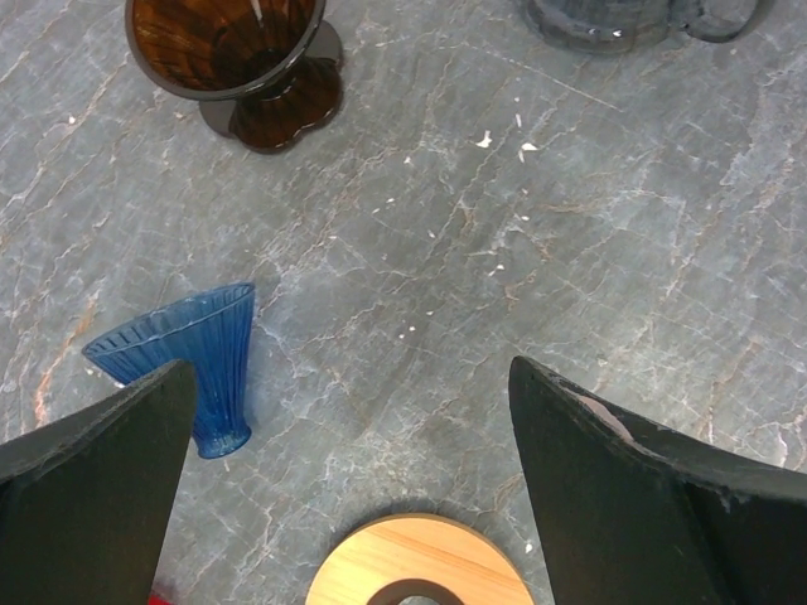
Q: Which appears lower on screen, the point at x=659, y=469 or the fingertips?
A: the point at x=659, y=469
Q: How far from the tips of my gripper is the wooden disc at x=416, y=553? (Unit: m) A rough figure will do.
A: 0.17m
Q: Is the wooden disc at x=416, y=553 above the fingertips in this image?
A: no
